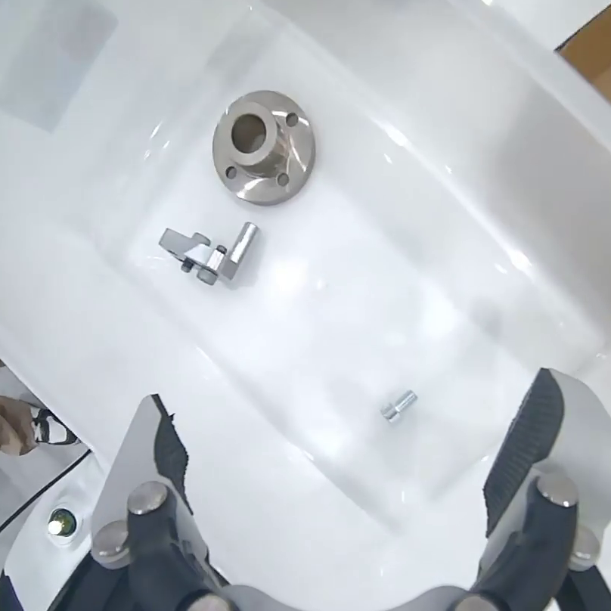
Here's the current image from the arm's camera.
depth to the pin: 21.8cm
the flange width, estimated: 5.8cm
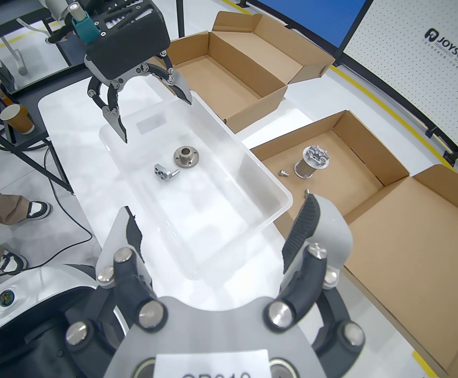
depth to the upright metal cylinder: 35.0cm
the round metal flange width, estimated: 5.6cm
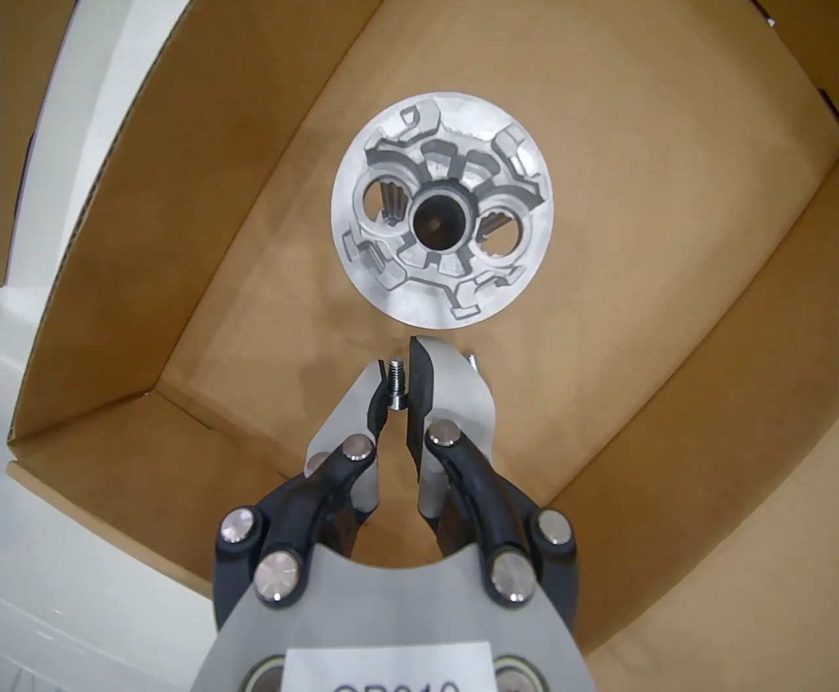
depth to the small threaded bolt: 12.2cm
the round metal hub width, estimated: 5.8cm
